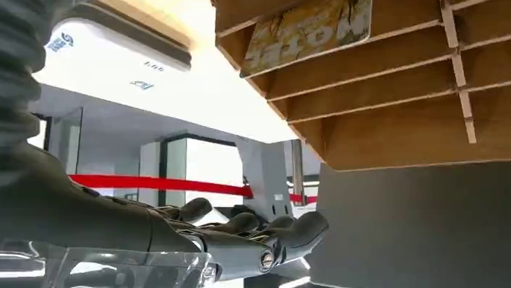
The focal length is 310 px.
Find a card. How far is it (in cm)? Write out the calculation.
Position in the image: (311, 25)
Edge pixels: (248, 47), (371, 6)
Apparent size = sqrt((371 - 248)^2 + (47 - 6)^2) = 130 px
Actual size: about 5.4 cm
Distance = focal length * actual size / apparent size = 310 * 5.4 / 130 = 12.9 cm
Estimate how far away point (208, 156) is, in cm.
404.9
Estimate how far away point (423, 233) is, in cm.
27.5
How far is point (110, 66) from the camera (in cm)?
31.0
